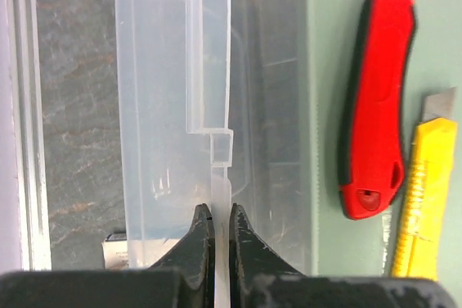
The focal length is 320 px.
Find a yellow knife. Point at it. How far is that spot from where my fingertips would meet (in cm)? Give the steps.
Where the fingertips would meet: pixel (225, 213), depth ≈ 14.9 cm
Yellow knife: pixel (434, 135), depth ≈ 19.4 cm
Forward = object depth - fingertip depth = 19.4 - 14.9 = 4.5 cm
Right of the fingertips ≈ 12.7 cm
Down from the fingertips ≈ -4.1 cm
Straight-line distance = √(forward² + right² + down²) = √(4.5² + 12.7² + (-4.1)²) = 14.1 cm
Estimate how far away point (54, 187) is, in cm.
44.6
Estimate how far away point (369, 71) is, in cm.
19.2
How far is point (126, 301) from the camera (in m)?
0.032
